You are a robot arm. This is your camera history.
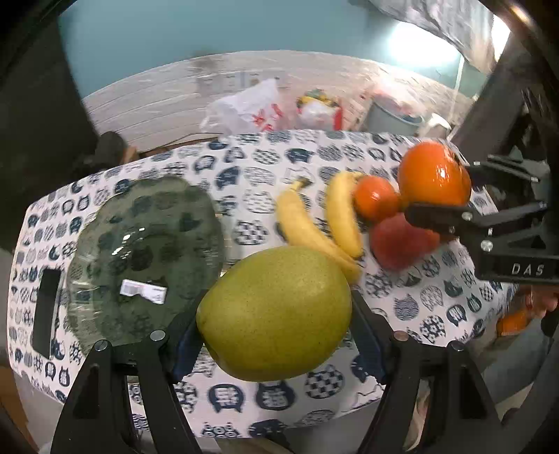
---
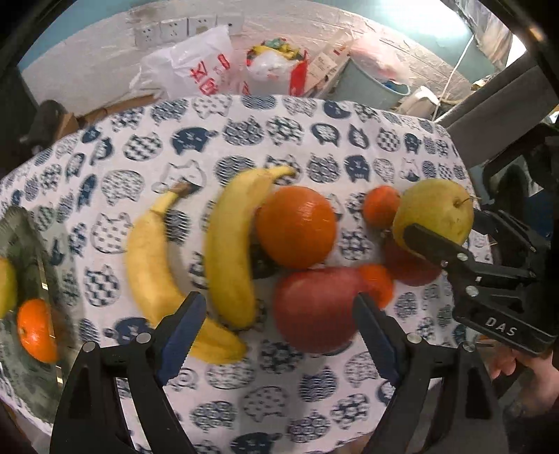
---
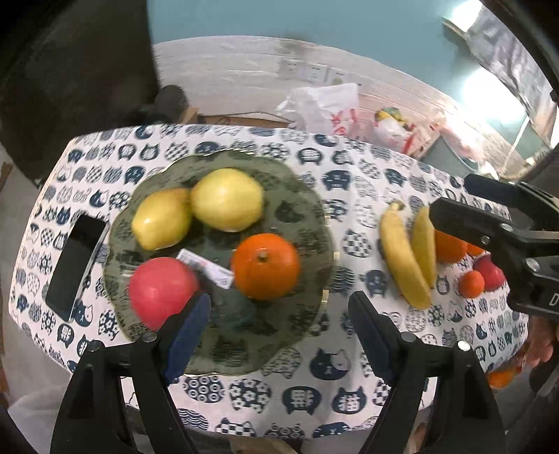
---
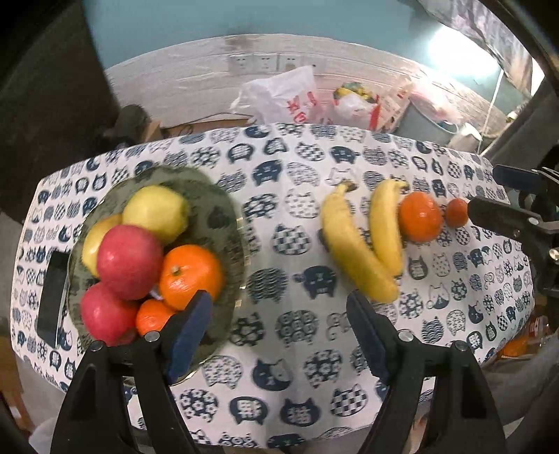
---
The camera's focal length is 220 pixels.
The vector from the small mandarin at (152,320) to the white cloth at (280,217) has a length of 16.4 cm.
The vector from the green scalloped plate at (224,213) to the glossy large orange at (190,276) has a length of 9.9 cm.
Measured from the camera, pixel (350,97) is 54.9 cm away.
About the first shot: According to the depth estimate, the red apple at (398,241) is 21.3 cm from the camera.
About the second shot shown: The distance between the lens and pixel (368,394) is 16.3 cm.
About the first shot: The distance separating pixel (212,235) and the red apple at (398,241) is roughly 21.6 cm.
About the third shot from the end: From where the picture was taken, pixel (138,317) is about 13.8 cm away.
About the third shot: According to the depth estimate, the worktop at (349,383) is 17.1 cm from the camera.
